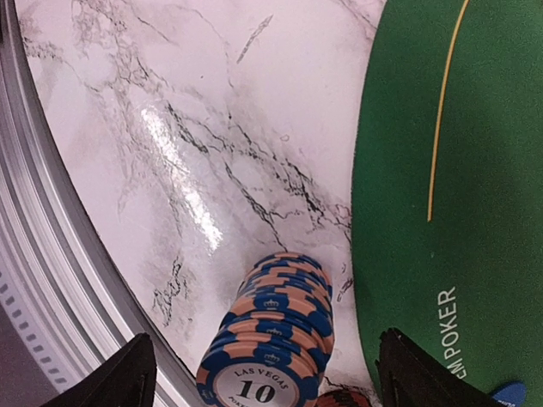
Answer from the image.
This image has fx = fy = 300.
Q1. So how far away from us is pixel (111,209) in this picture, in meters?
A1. 0.136 meters

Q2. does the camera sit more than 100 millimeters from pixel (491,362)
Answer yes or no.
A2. yes

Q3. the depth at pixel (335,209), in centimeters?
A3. 12.8 centimeters

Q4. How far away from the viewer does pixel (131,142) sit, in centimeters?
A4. 13.1 centimeters

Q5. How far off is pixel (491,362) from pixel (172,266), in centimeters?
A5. 19.7 centimeters

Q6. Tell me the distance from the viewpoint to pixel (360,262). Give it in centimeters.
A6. 12.8 centimeters

